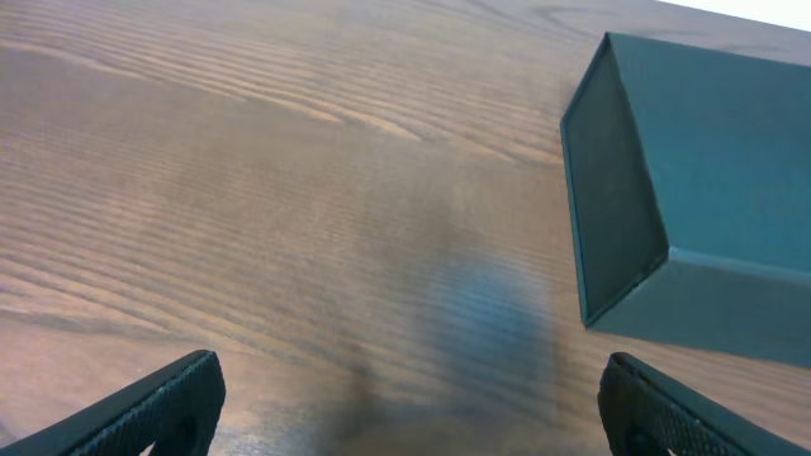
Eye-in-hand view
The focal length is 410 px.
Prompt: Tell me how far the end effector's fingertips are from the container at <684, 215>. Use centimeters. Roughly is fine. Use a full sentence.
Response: The Euclidean distance from the gripper fingertips to the container at <684, 215> is 16 cm.

